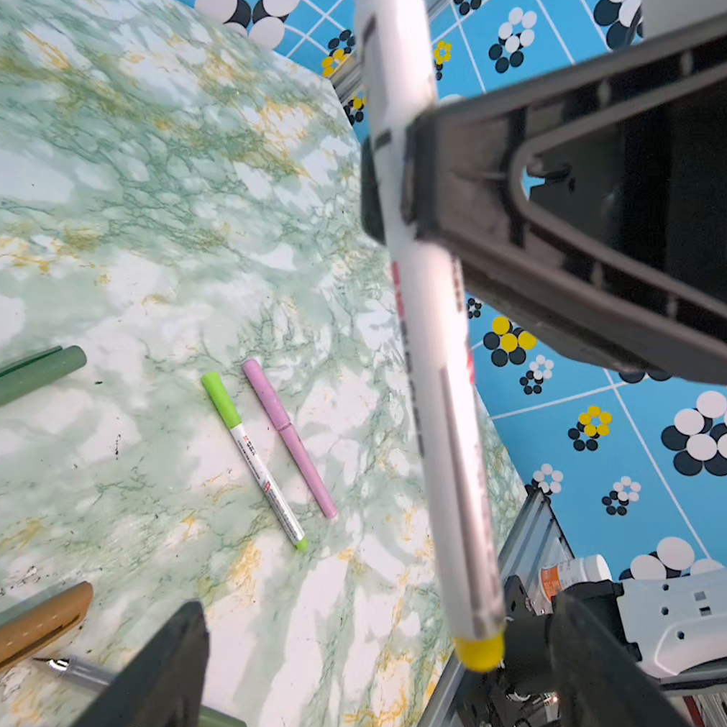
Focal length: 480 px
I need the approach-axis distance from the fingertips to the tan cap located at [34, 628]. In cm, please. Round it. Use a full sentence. In the gripper's forward direction, the gap from the tips to the tan cap located at [34, 628] measures 8 centimeters.
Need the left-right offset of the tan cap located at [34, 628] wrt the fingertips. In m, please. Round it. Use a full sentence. The side-to-side move that centers the gripper on the tan cap located at [34, 628] is 0.15 meters to the left.
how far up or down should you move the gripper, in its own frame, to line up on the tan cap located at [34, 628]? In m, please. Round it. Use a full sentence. The gripper's vertical error to the tan cap located at [34, 628], expressed in its own frame, is 0.12 meters down.
